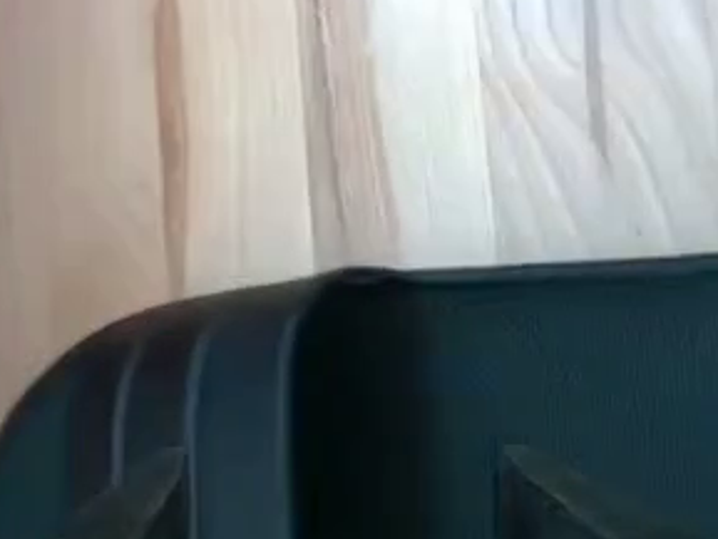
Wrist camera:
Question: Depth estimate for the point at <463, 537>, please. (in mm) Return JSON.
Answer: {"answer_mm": 164}

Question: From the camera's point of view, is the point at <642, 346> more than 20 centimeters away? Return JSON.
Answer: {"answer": false}

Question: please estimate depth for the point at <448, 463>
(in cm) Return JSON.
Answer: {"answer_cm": 16.5}

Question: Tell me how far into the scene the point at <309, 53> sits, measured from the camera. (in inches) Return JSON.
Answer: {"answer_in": 8.8}

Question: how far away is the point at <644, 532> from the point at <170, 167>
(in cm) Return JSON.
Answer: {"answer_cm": 19.0}

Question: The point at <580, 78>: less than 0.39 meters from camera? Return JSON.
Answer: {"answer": true}

